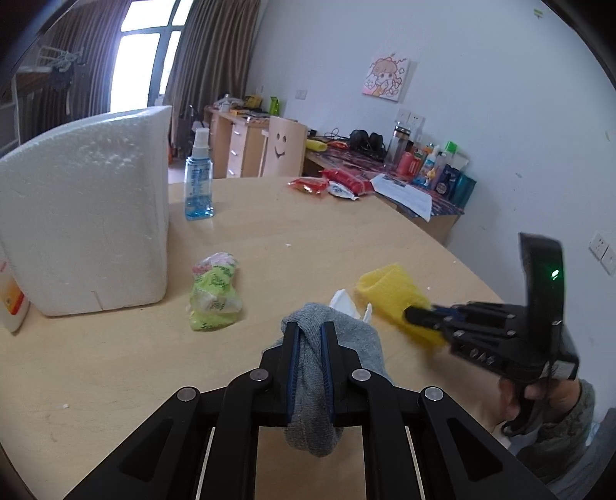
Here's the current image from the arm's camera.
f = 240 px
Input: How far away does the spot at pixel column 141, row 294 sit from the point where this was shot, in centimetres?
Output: 16.9
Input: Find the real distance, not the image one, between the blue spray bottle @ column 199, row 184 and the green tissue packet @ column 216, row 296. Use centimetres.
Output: 18.7
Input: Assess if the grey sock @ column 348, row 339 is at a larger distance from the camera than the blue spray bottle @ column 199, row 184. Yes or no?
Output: no
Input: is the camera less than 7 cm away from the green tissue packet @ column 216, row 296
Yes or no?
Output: no
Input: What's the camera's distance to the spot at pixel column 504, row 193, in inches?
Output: 28.1
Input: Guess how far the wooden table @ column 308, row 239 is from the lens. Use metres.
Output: 0.335
